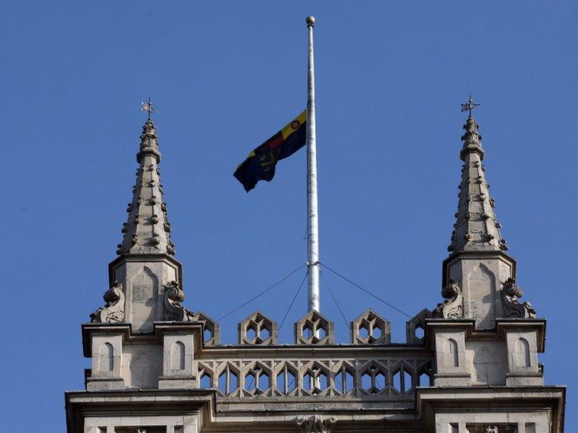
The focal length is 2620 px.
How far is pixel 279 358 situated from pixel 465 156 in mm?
5272

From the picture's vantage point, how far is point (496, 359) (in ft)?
129

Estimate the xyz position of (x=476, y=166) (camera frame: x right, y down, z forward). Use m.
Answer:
(3.03, -0.82, 42.29)

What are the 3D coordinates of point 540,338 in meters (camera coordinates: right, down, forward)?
(3.81, 1.85, 39.56)

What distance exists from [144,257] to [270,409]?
348 centimetres

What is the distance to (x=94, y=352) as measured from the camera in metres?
39.3

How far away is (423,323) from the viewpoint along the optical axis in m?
39.9

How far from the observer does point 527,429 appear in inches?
1505

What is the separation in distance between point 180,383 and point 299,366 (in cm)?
190

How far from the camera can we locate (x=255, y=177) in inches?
1851

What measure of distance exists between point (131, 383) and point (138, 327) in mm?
1026

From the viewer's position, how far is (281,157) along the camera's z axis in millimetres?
46972

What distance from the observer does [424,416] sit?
1516 inches

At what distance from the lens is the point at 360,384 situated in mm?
39336

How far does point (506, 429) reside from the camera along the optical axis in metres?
38.3

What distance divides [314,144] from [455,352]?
24.6 ft

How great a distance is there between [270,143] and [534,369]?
9.75m

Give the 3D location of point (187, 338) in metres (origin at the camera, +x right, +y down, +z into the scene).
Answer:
(-1.53, 1.84, 39.42)
